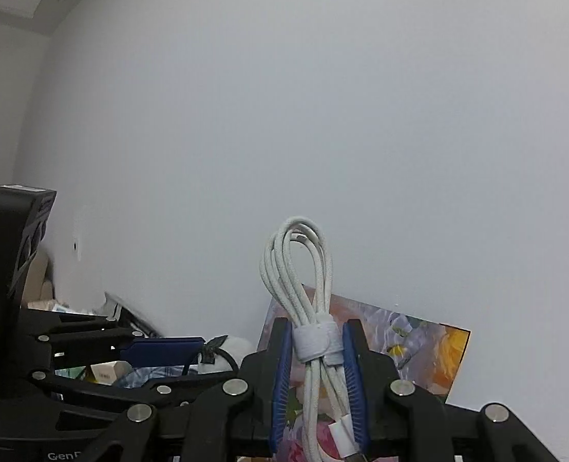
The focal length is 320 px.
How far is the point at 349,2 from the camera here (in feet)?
1.509

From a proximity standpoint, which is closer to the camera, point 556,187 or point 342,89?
point 556,187

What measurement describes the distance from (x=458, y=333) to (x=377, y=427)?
352 millimetres

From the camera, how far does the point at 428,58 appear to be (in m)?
0.396

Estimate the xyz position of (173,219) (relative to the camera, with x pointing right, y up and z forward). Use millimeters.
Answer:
(-240, 27, 653)

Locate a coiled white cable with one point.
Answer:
[314,340]

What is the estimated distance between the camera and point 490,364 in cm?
33.7

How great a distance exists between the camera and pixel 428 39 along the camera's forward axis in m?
0.393

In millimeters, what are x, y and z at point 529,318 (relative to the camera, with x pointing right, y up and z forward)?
(323, -113, 314)

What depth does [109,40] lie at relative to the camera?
0.913 meters

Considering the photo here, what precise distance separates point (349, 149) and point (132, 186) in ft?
1.860

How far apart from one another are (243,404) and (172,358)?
0.128m

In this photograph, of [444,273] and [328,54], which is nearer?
[444,273]

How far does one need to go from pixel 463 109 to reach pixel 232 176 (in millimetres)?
407

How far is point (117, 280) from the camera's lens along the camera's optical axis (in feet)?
2.529

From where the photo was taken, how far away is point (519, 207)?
0.331m

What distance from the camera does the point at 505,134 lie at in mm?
341

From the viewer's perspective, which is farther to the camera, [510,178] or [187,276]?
[187,276]
